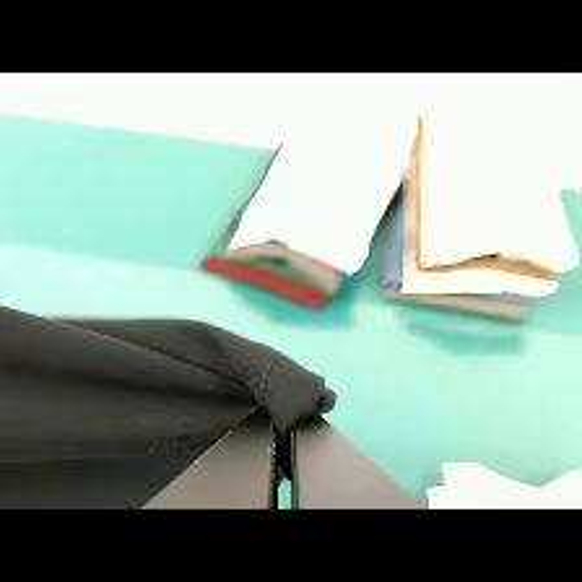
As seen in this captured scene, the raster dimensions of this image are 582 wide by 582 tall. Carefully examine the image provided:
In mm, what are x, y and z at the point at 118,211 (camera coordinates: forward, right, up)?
(923, -208, 173)

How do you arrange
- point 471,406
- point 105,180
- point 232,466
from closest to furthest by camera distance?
1. point 232,466
2. point 471,406
3. point 105,180

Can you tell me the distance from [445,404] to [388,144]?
1.316 ft

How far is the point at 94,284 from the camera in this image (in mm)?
829

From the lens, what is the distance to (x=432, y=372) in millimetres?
737

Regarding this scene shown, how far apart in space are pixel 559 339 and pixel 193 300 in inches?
18.78

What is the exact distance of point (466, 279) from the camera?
770mm

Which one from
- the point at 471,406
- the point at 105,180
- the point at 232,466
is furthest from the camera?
the point at 105,180

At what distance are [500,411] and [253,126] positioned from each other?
2.001ft

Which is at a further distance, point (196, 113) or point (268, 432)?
point (196, 113)

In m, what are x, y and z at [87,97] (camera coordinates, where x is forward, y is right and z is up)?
(1.044, -0.290, 0.396)

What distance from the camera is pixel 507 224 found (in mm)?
775

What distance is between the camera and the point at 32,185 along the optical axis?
3.164 feet

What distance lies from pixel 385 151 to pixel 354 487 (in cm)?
82.7

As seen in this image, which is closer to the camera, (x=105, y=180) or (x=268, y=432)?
(x=268, y=432)

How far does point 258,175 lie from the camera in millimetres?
975

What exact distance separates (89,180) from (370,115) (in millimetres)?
459

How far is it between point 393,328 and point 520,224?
0.212 metres

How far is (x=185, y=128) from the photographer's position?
1.044 m

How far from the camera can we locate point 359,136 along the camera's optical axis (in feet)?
2.944

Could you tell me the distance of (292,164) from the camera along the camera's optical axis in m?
0.870

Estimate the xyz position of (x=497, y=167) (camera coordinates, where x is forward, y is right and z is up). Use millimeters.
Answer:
(839, 344, 219)
